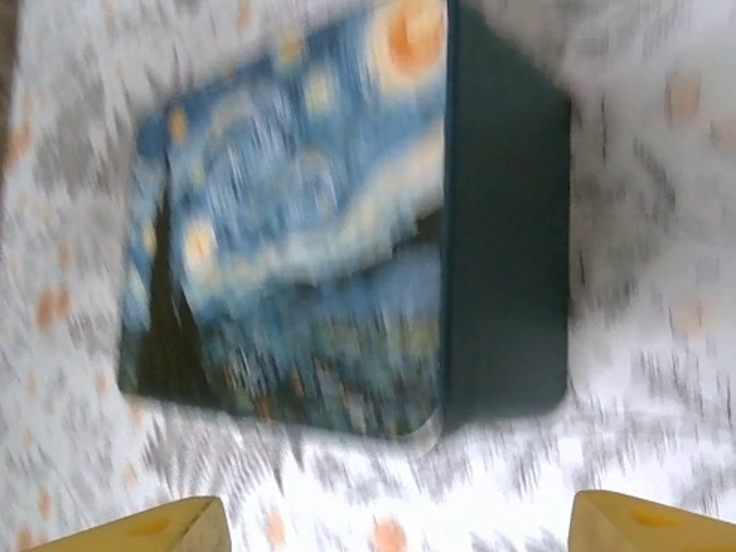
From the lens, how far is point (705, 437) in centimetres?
16.3

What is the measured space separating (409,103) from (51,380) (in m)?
0.455

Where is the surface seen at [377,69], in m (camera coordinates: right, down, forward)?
(0.003, -0.058, 0.166)

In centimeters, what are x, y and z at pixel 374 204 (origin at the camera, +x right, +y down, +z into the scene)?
(0.2, -1.9, 16.1)

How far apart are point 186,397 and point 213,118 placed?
0.340 feet

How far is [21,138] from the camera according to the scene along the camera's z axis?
0.622 m

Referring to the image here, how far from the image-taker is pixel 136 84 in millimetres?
449

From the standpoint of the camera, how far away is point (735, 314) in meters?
0.163

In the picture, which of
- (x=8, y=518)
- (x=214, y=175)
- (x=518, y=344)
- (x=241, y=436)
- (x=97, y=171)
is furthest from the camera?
(x=8, y=518)

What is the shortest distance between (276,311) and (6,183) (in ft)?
1.935

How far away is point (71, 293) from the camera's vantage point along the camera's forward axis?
0.487 metres

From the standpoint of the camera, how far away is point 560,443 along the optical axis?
19.3cm

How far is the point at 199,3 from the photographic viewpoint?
0.399 meters

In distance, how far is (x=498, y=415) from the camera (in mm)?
161

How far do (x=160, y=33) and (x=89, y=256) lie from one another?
17.9cm

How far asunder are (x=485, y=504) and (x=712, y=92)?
157mm

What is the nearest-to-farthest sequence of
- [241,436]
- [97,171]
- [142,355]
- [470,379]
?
[470,379] → [142,355] → [241,436] → [97,171]

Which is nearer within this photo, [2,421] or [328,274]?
[328,274]

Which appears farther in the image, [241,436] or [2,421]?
[2,421]

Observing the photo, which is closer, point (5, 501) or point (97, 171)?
point (97, 171)

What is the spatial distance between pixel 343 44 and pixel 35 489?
0.485 metres

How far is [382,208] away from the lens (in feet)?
0.521

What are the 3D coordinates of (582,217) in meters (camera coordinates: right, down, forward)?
(0.074, -0.020, 0.198)
